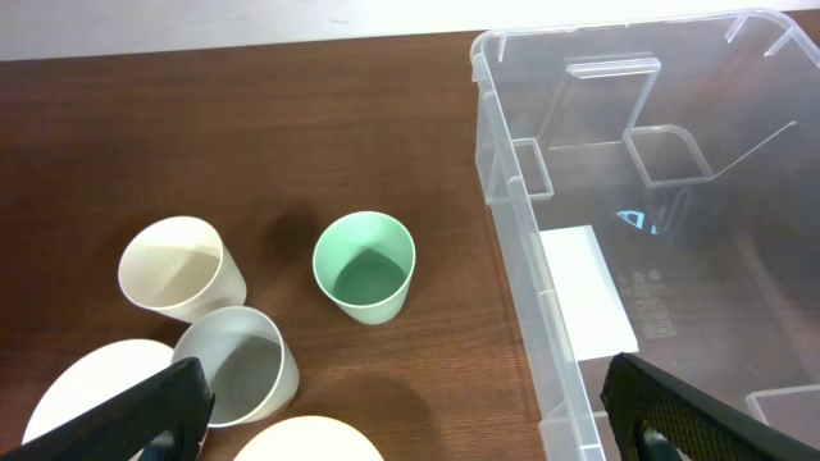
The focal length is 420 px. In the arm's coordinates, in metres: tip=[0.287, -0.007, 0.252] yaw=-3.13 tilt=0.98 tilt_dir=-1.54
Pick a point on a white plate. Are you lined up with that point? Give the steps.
White plate: at (132, 359)
Spot straight below the gripper: (415, 444)
Offset right in the picture ≈ -0.223 m
Offset up in the picture ≈ 0.056 m
Picture right, in the arm's axes = (cos(yaw), sin(yaw)) = (cos(-3.13), sin(-3.13)) = (-1.000, -0.012)
Picture up, in the arm's axes = (-sin(yaw), cos(yaw)) = (0.012, -1.000)
Move = offset right × picture right + offset up × picture up = -0.223 × (-1.000, -0.012) + 0.056 × (0.012, -1.000) = (0.224, -0.053) m
New position = tip + move = (0.287, -0.007) + (0.224, -0.053) = (0.511, -0.060) m
Length of the move = √(0.224² + (-0.053)²) = 0.230 m
Lined up (within 0.02 m)? 0.230 ≥ 0.02, so no
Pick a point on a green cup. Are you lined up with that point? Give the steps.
Green cup: at (365, 249)
Spot straight below the gripper: (415, 444)
Offset right in the picture ≈ -0.044 m
Offset up in the picture ≈ 0.154 m
Picture right, in the arm's axes = (cos(yaw), sin(yaw)) = (cos(-3.13), sin(-3.13)) = (-1.000, -0.012)
Picture up, in the arm's axes = (-sin(yaw), cos(yaw)) = (0.012, -1.000)
Move = offset right × picture right + offset up × picture up = -0.044 × (-1.000, -0.012) + 0.154 × (0.012, -1.000) = (0.046, -0.153) m
New position = tip + move = (0.287, -0.007) + (0.046, -0.153) = (0.333, -0.160) m
Length of the move = √(0.046² + (-0.153)²) = 0.160 m
Lined up (within 0.02 m)? 0.160 ≥ 0.02, so no
